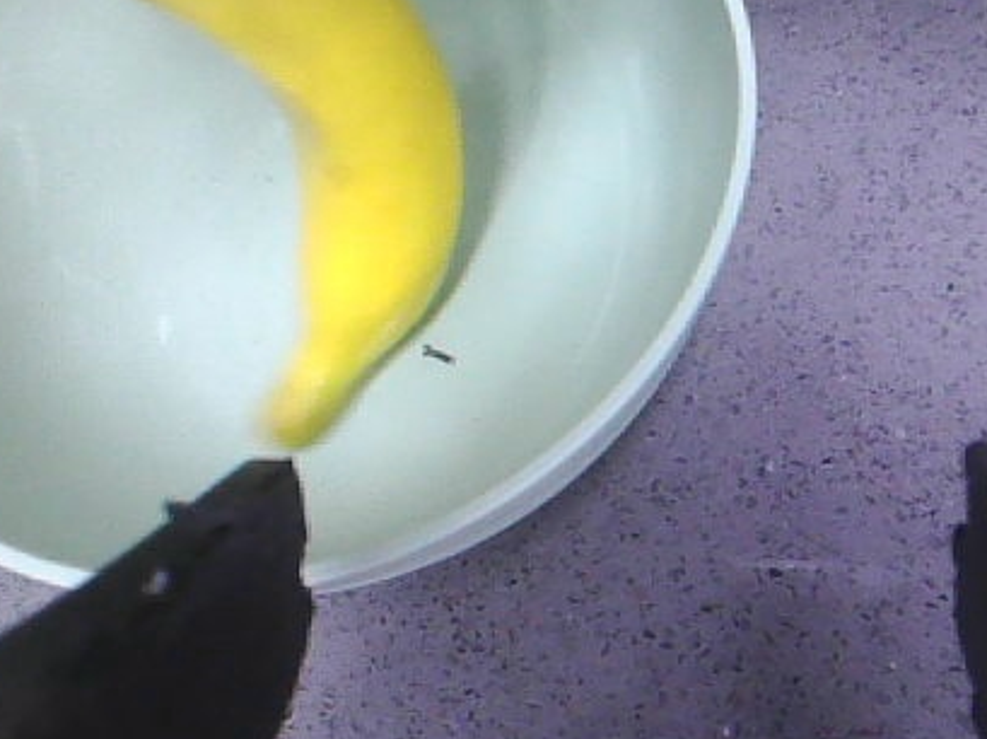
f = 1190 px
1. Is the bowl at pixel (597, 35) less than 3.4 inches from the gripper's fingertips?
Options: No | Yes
No
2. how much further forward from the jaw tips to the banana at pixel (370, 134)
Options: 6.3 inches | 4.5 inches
6.3 inches
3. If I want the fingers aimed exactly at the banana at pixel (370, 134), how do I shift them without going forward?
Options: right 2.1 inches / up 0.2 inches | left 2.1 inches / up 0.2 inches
left 2.1 inches / up 0.2 inches
